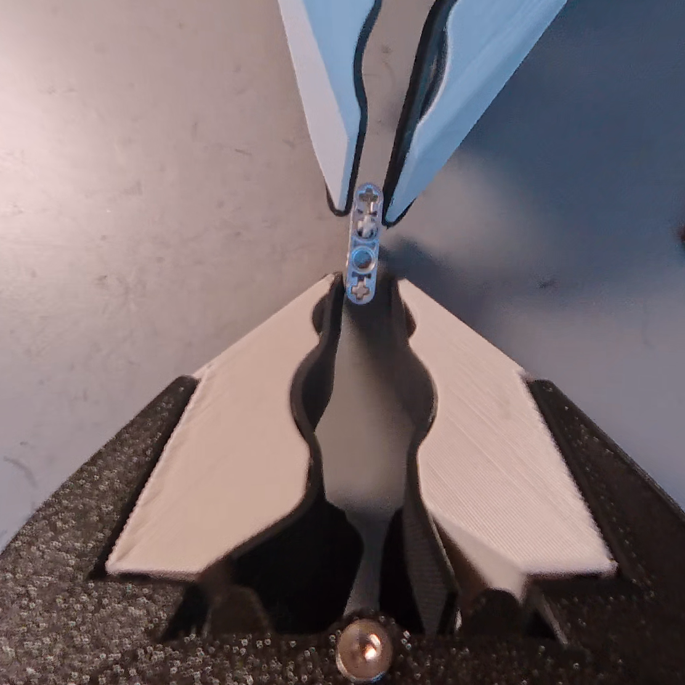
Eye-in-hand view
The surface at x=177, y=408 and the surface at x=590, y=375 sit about 121mm from each other.
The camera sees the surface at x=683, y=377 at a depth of 147mm.
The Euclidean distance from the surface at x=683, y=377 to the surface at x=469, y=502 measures 116mm.
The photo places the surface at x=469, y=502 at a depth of 72mm.
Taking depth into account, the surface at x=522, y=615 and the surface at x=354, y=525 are 90mm apart.
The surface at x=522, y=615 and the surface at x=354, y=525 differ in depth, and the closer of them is the surface at x=522, y=615.
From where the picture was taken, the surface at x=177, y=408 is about 91mm away.
